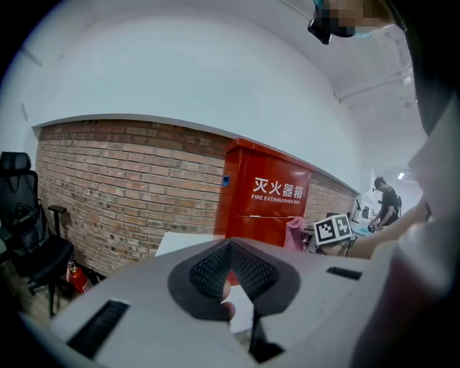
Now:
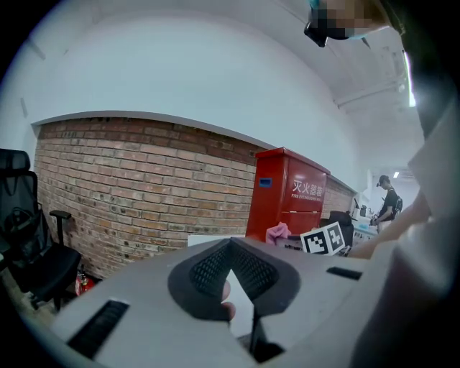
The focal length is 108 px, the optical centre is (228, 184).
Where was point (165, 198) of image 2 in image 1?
[143, 195]
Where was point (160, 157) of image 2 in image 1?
[139, 155]
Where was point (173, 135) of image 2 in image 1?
[151, 133]
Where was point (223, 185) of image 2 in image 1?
[200, 182]
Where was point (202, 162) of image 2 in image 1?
[178, 159]
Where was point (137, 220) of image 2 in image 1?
[120, 215]
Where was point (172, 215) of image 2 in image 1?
[150, 211]
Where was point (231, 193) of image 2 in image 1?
[209, 191]
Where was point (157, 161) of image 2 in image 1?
[136, 159]
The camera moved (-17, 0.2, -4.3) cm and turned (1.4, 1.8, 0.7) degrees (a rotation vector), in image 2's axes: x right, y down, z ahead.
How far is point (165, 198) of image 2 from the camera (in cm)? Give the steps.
In image 1: (143, 195)
Lens distortion: too large to triangulate
Depth by eye ≈ 61.5 cm
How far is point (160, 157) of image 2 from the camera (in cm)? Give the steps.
In image 1: (139, 155)
Lens distortion: too large to triangulate
Depth by eye ≈ 59.3 cm
